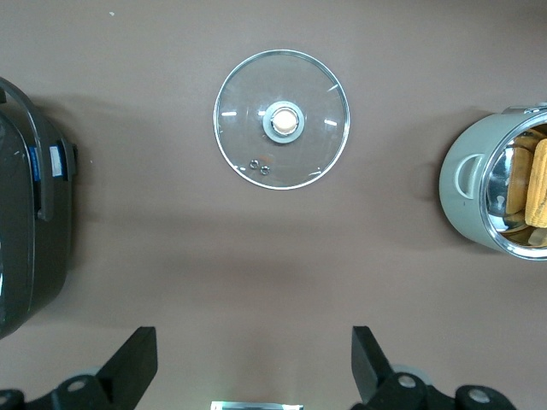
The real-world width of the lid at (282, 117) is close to 24 centimeters.
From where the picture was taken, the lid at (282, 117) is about 56 centimeters away.
